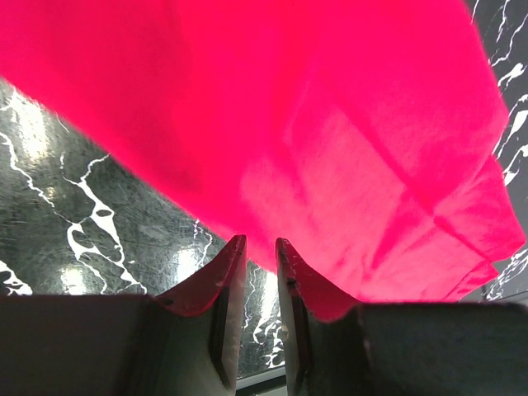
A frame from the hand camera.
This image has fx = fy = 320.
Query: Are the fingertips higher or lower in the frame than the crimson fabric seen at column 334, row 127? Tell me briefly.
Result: The fingertips are lower in the frame.
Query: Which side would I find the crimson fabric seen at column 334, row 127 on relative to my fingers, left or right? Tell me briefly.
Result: Going by the photo, right.
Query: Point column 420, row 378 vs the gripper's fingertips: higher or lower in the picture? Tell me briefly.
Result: In the picture, point column 420, row 378 appears lower than the gripper's fingertips.
